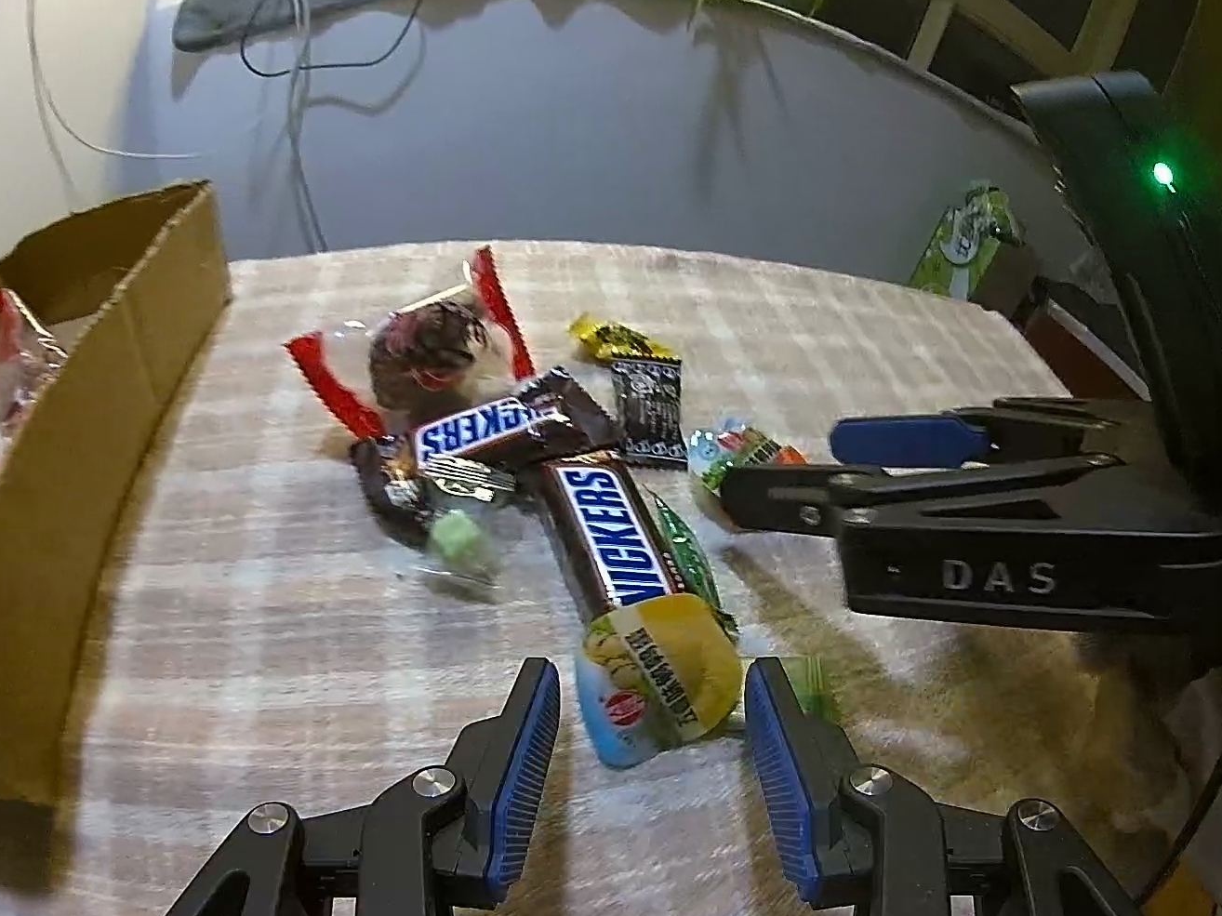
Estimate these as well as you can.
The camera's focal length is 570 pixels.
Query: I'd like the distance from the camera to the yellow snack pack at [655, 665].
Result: 12.9 cm
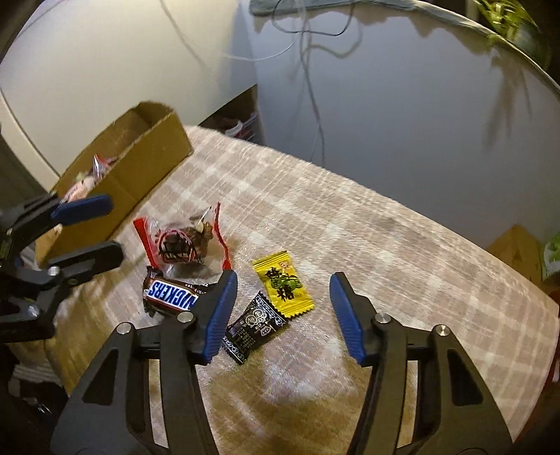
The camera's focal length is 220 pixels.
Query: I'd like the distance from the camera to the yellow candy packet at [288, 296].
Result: 14.2 cm
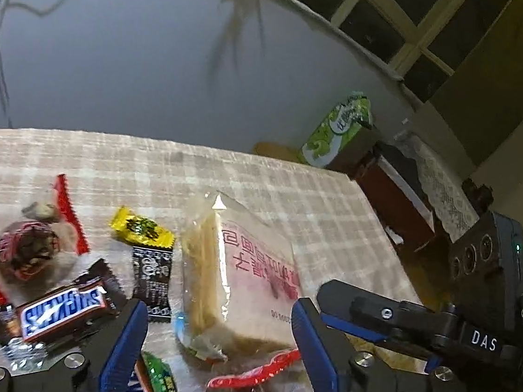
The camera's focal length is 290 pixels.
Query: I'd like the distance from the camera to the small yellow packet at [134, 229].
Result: 19.5 cm
